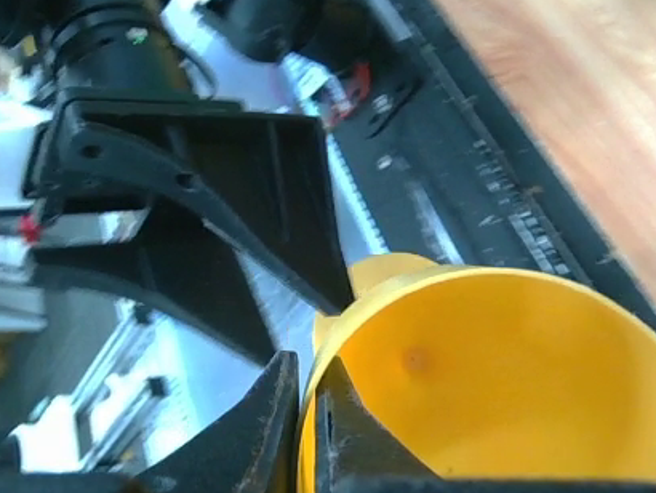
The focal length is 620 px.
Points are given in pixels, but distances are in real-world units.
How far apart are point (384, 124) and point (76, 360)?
3204 millimetres

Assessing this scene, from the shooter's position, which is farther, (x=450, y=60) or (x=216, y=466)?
(x=450, y=60)

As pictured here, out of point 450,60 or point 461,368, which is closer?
point 461,368

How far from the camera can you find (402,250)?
1.666 ft

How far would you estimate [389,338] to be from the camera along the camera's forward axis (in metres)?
0.176

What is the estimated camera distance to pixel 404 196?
517 mm

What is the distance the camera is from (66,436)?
95.5 centimetres

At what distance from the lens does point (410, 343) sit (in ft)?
0.586

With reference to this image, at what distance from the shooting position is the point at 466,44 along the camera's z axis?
501mm

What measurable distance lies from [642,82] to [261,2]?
280mm

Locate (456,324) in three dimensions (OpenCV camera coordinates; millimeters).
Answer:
(36, 22, 173)

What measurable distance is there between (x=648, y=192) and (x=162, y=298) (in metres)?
0.284

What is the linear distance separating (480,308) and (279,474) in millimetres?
96

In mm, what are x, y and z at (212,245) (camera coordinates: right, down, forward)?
(-57, 0, 311)

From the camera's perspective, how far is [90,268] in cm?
27.3

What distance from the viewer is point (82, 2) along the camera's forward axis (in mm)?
255

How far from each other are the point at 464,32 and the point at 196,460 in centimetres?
47.9

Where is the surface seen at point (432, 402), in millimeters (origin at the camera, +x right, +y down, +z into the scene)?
(31, 46, 181)

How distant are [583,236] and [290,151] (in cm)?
23.2

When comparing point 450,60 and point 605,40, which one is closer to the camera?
point 605,40

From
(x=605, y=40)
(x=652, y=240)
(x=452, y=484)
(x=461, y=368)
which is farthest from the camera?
(x=605, y=40)

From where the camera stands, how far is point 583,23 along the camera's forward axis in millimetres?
421

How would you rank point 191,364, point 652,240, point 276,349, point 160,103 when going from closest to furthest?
point 160,103 → point 276,349 → point 652,240 → point 191,364
